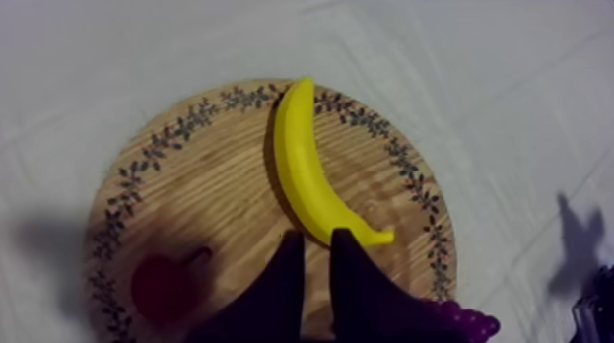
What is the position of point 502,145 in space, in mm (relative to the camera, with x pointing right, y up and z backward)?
(228, 31, -405)

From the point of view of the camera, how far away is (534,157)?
0.42 m

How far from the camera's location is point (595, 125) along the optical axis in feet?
1.59

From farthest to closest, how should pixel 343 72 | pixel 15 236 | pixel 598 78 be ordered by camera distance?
pixel 598 78
pixel 343 72
pixel 15 236

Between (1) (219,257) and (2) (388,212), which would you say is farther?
(2) (388,212)

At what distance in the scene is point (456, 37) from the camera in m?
0.43

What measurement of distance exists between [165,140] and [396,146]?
8.06 inches

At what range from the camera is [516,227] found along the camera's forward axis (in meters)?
0.38

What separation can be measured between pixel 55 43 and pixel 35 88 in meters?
0.05

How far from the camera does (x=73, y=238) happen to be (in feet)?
0.86

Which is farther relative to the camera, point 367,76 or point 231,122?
point 367,76

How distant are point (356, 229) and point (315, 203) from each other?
41 mm

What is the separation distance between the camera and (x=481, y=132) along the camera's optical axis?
39.9cm

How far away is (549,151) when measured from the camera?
430mm

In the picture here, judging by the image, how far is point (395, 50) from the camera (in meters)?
0.40

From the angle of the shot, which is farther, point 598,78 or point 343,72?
point 598,78

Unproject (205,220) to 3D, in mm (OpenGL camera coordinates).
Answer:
(-81, -39, -298)

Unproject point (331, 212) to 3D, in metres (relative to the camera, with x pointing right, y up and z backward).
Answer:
(0.019, -0.032, -0.297)

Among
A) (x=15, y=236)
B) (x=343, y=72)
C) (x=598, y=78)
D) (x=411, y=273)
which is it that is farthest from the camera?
(x=598, y=78)

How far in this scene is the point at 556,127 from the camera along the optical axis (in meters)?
0.45

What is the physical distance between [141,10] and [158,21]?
23 mm

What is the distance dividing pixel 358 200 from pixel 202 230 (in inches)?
5.36

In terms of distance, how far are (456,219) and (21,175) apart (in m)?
0.41
